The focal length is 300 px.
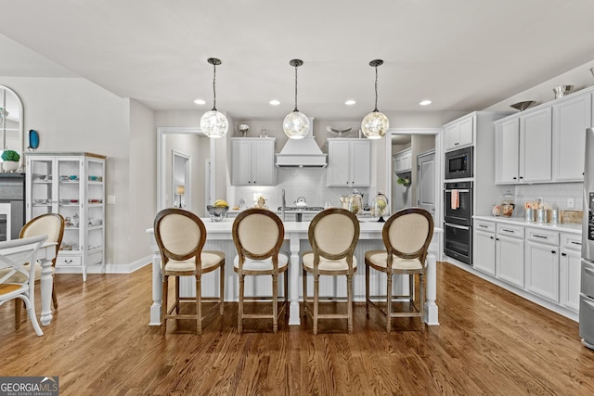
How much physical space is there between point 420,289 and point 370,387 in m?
1.11

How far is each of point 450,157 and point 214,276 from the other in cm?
417

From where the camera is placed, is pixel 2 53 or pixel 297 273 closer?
pixel 297 273

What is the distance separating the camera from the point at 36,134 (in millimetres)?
4422

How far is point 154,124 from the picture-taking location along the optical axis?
526 centimetres

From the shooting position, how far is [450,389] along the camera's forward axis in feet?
5.99

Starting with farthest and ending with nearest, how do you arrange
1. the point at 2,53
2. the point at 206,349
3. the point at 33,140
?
the point at 33,140
the point at 2,53
the point at 206,349

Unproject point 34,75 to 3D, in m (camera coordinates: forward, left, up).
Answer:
(4.39, 3.88, 1.81)

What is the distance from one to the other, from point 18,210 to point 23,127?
4.22 feet

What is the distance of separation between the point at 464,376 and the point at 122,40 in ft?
12.9

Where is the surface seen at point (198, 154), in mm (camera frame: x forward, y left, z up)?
(7535, 2507, 1106)

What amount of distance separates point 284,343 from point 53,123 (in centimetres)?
476

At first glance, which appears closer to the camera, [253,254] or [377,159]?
[253,254]

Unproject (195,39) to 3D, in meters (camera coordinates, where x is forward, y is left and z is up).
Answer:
(2.79, 0.95, 1.49)

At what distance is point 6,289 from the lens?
225 cm

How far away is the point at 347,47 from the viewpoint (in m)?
2.94

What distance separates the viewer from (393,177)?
7.62m

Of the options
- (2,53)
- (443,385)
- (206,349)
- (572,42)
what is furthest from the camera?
(2,53)

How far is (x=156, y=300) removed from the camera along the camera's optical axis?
271 cm

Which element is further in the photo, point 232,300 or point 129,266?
point 129,266

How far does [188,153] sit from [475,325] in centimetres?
626

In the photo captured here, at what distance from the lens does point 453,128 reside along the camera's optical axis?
494 centimetres

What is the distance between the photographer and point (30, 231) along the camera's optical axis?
2936 mm
